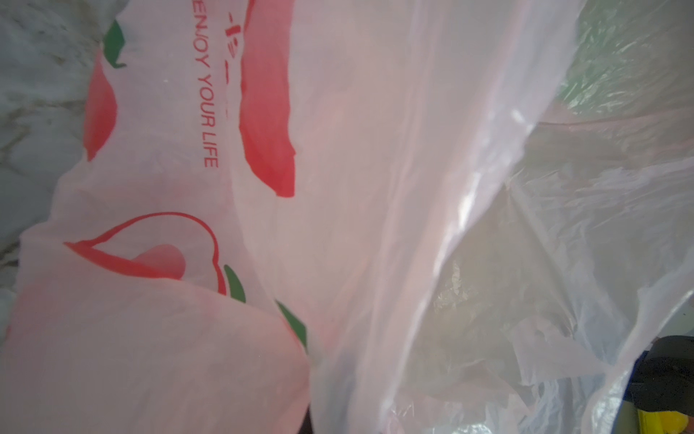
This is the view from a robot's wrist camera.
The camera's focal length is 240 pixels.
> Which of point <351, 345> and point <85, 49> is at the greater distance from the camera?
Point <85, 49>.
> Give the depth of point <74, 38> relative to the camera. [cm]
Approximately 13.8 centimeters.
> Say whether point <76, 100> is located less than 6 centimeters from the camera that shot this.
No.
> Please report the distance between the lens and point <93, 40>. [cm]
Approximately 14.1 centimeters.
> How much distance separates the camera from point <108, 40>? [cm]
Approximately 14.4 centimeters.
